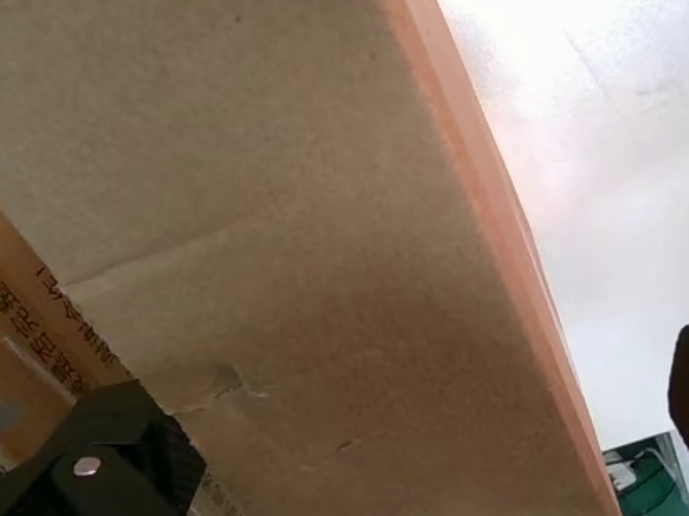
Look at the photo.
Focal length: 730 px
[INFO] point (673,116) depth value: 333 mm.
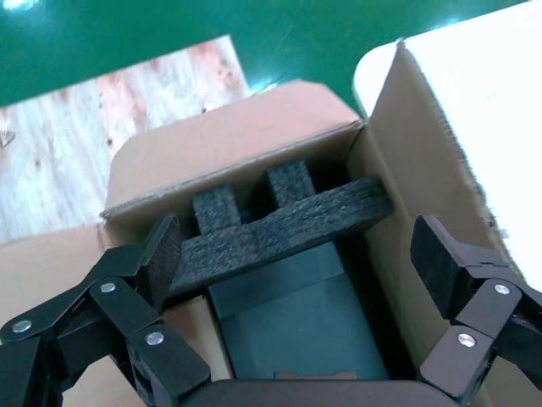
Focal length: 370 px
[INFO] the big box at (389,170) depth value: 324 mm.
